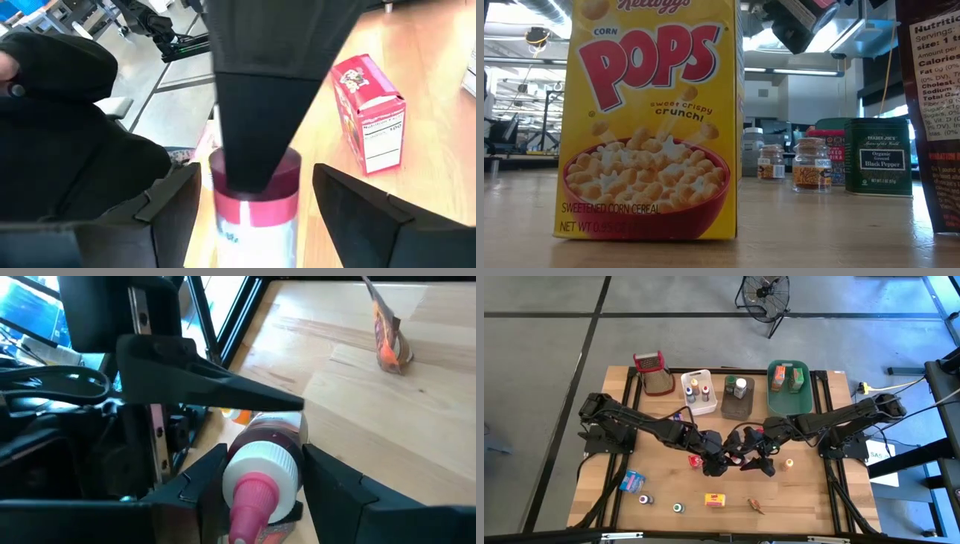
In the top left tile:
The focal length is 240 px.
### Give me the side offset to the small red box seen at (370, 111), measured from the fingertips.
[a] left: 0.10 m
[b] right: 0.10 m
[b]

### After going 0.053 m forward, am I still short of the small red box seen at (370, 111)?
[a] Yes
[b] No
[a]

